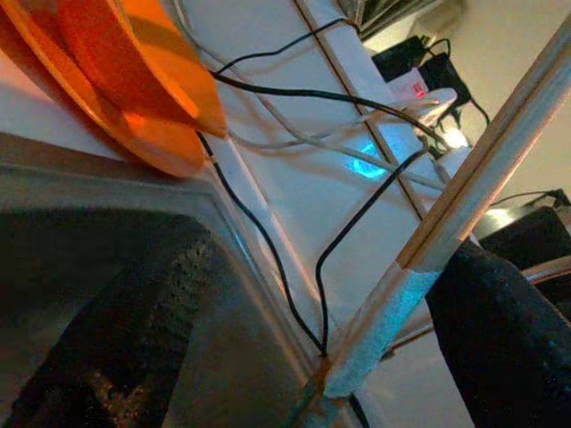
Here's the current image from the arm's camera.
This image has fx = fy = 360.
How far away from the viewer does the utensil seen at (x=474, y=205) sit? 78 mm
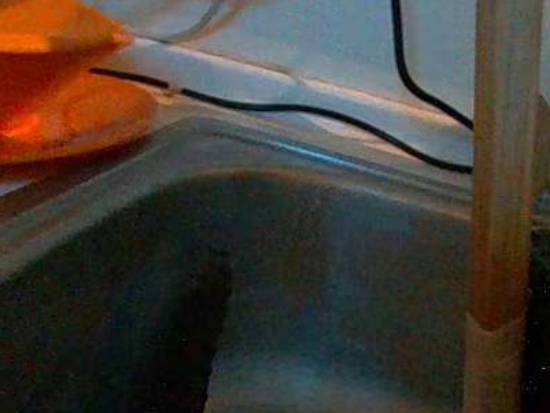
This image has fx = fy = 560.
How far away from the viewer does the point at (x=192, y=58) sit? 470 mm
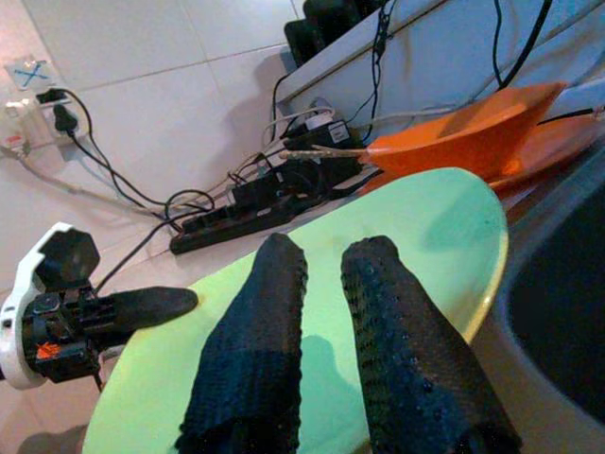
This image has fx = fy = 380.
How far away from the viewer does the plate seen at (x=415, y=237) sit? 202 mm
